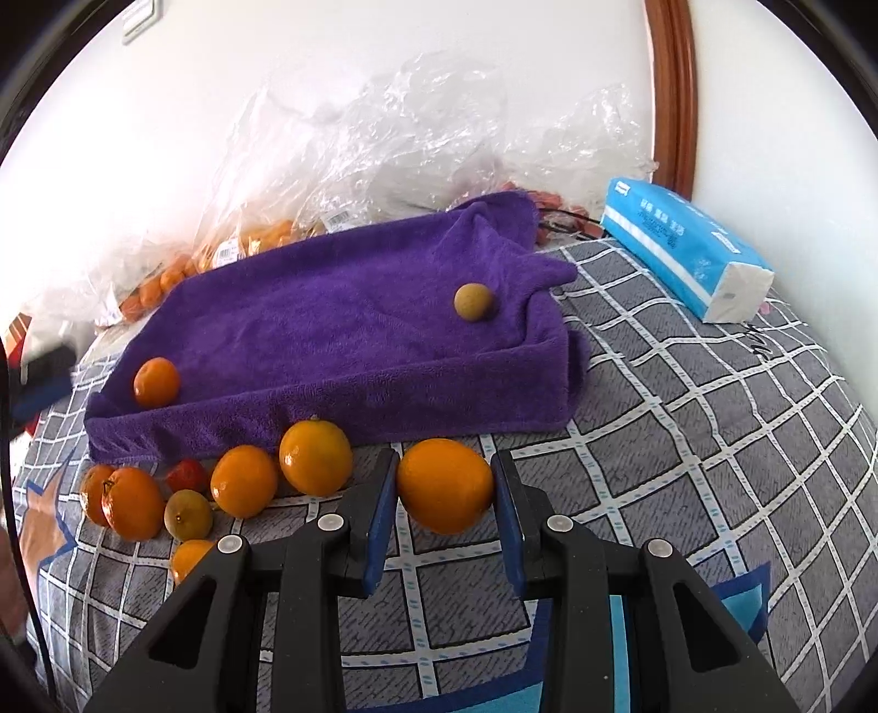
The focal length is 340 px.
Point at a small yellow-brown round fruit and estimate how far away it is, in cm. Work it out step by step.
Location: (473, 300)
Edge pixels: (454, 302), (493, 302)
Span in the image = 493 - 454 = 39 px
Physical span ≈ 2.5 cm
Distance = focal length * physical span / span in the image = 340 * 2.5 / 39 = 21.8 cm
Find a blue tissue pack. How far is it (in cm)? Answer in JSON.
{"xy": [718, 276], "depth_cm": 16.4}
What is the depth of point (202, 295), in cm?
27.3
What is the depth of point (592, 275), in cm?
24.6
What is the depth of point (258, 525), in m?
0.130
